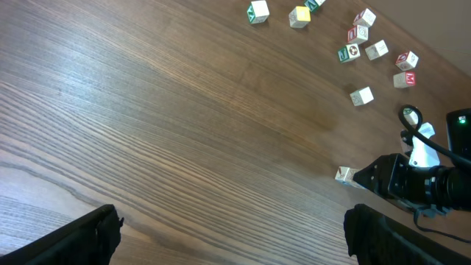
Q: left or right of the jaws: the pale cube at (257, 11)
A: Right
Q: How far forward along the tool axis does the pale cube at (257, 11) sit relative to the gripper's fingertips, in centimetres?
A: About 43.8 cm
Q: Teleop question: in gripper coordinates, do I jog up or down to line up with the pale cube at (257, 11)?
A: Up
